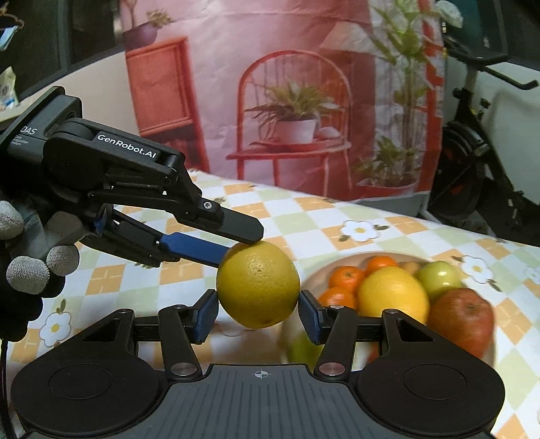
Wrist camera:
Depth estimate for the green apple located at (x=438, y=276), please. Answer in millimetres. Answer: Approximately 179 mm.
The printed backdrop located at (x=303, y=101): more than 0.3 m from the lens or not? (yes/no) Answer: yes
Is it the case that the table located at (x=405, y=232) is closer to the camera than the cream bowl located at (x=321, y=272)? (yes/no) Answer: no
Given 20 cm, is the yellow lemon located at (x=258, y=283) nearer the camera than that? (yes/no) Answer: yes
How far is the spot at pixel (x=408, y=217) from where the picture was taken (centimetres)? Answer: Depth: 35.0 cm.
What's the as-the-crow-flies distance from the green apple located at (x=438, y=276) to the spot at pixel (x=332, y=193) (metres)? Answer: My estimate is 0.818 m.
